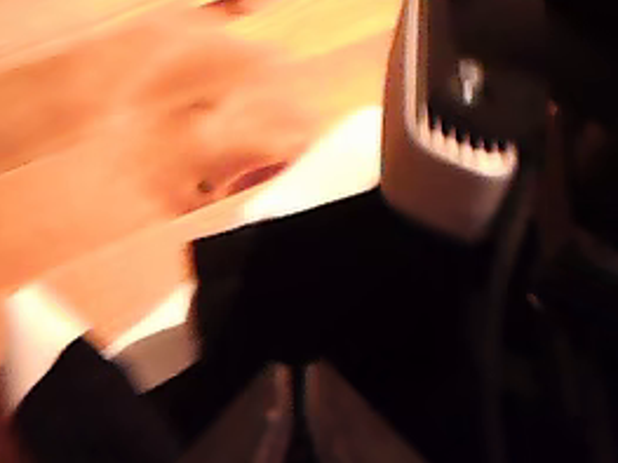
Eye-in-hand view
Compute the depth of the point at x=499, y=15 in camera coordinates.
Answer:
Roughly 8.7 inches
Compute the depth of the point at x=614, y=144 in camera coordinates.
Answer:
Roughly 8.3 inches
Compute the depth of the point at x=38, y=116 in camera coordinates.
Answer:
Roughly 16.2 inches
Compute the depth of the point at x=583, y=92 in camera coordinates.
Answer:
Roughly 8.4 inches
